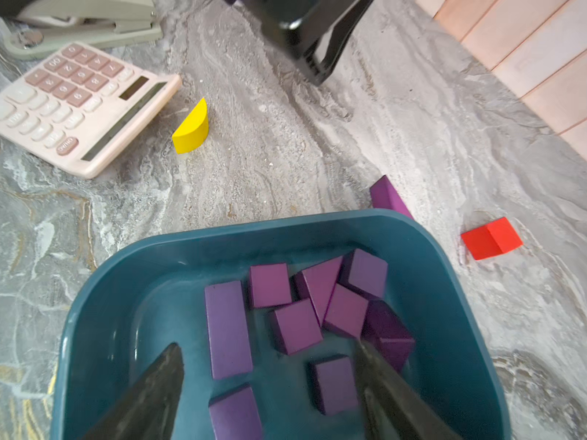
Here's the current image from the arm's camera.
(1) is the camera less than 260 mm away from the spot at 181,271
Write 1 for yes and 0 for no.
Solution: 1
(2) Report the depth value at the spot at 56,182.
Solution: 194 mm.
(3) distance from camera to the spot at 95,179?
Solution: 203 mm.
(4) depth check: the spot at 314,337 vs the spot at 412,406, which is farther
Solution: The spot at 314,337.
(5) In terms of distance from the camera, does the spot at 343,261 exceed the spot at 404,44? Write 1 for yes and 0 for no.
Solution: 0
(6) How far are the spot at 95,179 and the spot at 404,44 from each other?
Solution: 447 mm.
